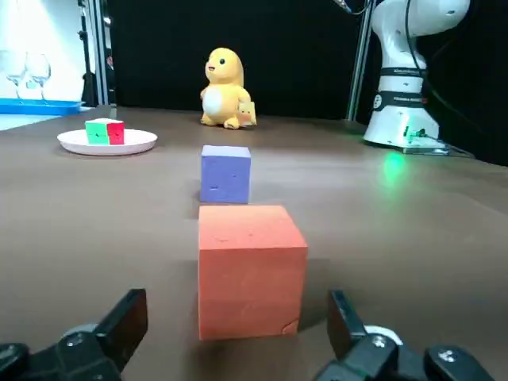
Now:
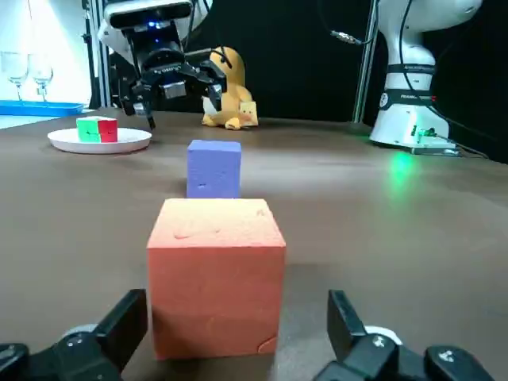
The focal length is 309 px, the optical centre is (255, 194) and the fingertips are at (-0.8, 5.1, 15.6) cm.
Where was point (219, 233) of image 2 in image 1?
[253, 236]
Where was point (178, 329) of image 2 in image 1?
[219, 315]
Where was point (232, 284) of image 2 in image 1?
[264, 278]
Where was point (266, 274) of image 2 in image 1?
[291, 269]
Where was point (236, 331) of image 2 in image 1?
[264, 316]
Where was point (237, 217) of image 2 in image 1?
[265, 222]
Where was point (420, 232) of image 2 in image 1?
[414, 230]
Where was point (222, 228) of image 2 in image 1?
[254, 232]
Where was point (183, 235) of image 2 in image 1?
[224, 238]
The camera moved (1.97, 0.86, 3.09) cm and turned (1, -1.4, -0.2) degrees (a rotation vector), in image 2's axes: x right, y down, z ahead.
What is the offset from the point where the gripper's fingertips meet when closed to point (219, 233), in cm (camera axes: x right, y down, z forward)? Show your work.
Same point in image 1: (253, 236)
Lens distortion: small
Without the rotation = (253, 236) rotated by (-1, 1.4, 0.2) degrees = (260, 242)
Parallax in x = 260 − 219 = 41 px
Pixels from centre = 260 − 255 = 5 px
Depth = (focal length × move right − pixels from centre × move ahead) / parallax = (309 × 1.97 − 5 × 3.09) / 41 = (608.73 − 15.45) / 41 = 593.28 / 41 = 14.5 cm
Right of the camera = (x − centre x) × depth / focal length = (219 − 255) × 14.5 / 309 = -1.7 cm
Down from the camera = (y − centre y) × depth / focal length = (233 − 194) × 14.5 / 309 = 1.8 cm
Offset = (right, down, depth) − fingertips = (-1.7, 1.8, 14.5) − (-0.8, 5.1, 15.6) = (-0.9, -3.3, -1.1) cm
Between the fingers? no
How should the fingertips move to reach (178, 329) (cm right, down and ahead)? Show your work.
Same point in image 1: (219, 315)
Lens distortion: small
Without the rotation = (219, 315) rotated by (-1, 1.4, 0.2) degrees = (226, 321)
Parallax in x = 226 − 178 = 48 px
Pixels from centre = 226 − 255 = -29 px
Depth = (focal length × move right − pixels from centre × move ahead) / parallax = (309 × 1.97 − (-29) × 3.09) / 48 = (608.73 − (-89.61)) / 48 = 698.34 / 48 = 14.5 cm
Right of the camera = (x − centre x) × depth / focal length = (178 − 255) × 14.5 / 309 = -3.6 cm
Down from the camera = (y − centre y) × depth / focal length = (329 − 194) × 14.5 / 309 = 6.3 cm
Offset = (right, down, depth) − fingertips = (-3.6, 6.3, 14.5) − (-0.8, 5.1, 15.6) = (-2.8, 1.2, -1.1) cm
Between the fingers? maybe
